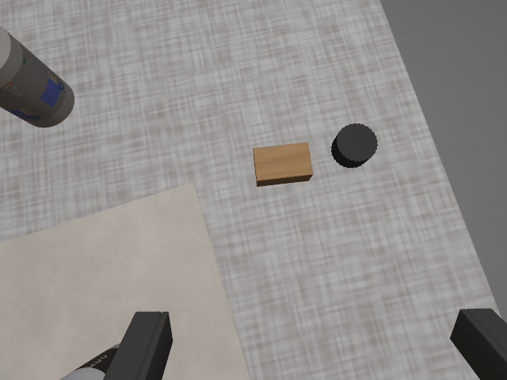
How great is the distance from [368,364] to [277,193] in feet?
0.568

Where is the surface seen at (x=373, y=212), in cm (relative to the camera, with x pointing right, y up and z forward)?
(11.7, -2.2, 28.0)

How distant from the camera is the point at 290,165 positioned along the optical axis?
265 mm

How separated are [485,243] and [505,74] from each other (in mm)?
735

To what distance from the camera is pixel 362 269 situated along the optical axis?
0.881 ft

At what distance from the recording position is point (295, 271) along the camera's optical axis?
26.9cm

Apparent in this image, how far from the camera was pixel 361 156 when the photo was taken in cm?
26.9

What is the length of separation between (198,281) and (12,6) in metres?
0.393

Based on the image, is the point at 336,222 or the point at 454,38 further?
the point at 454,38

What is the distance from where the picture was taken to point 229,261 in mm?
273

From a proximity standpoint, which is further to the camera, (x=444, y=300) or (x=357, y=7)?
(x=357, y=7)

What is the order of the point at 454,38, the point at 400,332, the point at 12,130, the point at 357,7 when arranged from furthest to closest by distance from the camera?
the point at 454,38
the point at 357,7
the point at 12,130
the point at 400,332

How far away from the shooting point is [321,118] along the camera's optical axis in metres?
0.302

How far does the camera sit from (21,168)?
298 mm

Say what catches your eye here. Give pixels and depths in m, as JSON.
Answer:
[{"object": "cap", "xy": [354, 145], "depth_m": 0.272}, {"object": "block", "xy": [282, 163], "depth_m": 0.266}]

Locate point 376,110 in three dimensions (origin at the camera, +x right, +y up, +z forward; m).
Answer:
(0.130, 0.084, 0.303)

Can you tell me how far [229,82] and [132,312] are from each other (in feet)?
0.825

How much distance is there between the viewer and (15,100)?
10.12 inches
